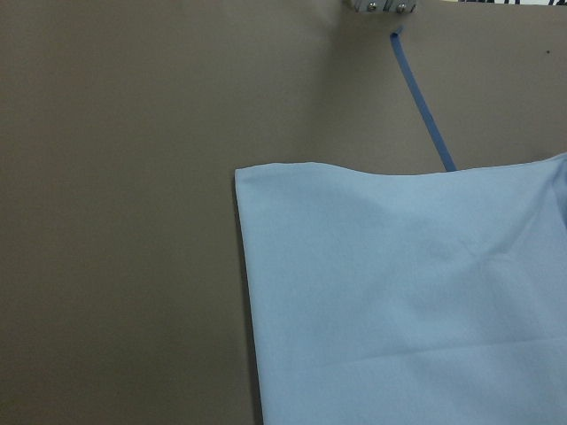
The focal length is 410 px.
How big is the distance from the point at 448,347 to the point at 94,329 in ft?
0.716

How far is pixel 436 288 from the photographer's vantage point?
0.284 meters

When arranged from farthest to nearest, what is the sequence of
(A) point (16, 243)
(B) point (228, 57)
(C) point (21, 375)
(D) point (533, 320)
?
(B) point (228, 57), (D) point (533, 320), (A) point (16, 243), (C) point (21, 375)

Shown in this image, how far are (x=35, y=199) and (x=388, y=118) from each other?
0.902ft

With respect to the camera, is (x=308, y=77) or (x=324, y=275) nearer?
(x=324, y=275)

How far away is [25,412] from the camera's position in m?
0.211

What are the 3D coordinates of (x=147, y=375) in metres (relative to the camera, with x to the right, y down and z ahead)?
(-0.076, 0.090, 0.229)

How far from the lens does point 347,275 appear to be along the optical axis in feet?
0.907

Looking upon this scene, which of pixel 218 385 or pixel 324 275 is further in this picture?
pixel 324 275

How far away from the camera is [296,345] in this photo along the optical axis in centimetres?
24.9

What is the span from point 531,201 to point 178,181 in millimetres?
280

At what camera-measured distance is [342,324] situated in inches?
10.26

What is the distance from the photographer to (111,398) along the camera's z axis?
22.1cm

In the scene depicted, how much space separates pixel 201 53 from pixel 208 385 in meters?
0.262

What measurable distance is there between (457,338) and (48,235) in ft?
0.883

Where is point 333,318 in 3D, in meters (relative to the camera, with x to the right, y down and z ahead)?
(0.031, 0.066, 0.261)

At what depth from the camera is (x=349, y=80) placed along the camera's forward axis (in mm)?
367

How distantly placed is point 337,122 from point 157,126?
0.143 m

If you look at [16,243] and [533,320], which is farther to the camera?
[533,320]

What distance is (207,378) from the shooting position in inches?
9.19

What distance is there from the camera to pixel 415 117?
361 mm

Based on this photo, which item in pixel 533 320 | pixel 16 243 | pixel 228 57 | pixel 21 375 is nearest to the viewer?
pixel 21 375

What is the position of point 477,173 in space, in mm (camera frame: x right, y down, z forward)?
(160, -34, 341)
